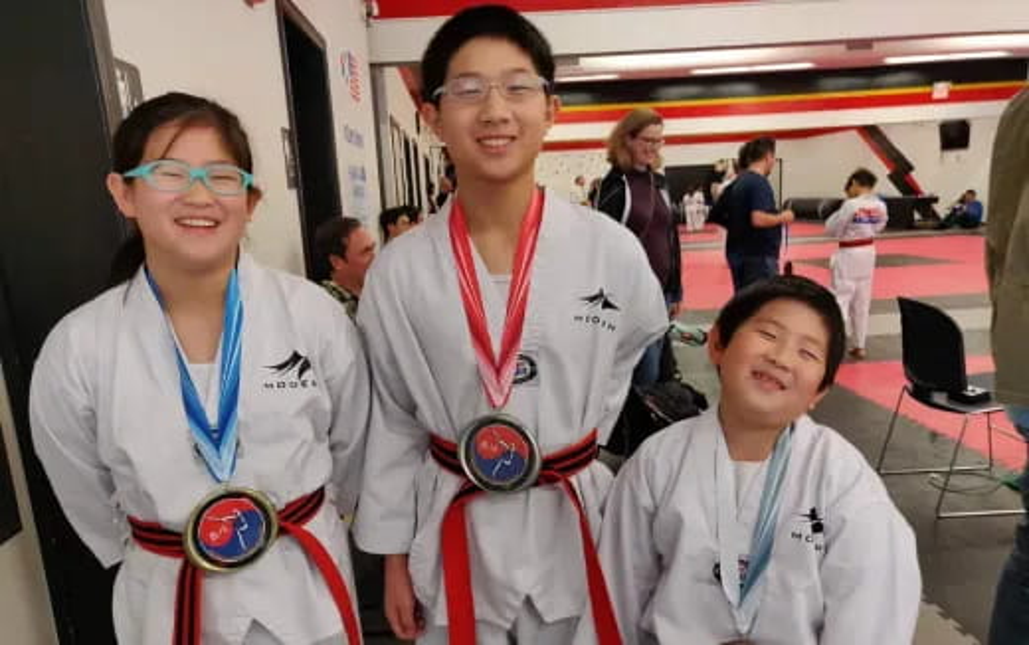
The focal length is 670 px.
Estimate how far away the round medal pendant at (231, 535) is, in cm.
115.5
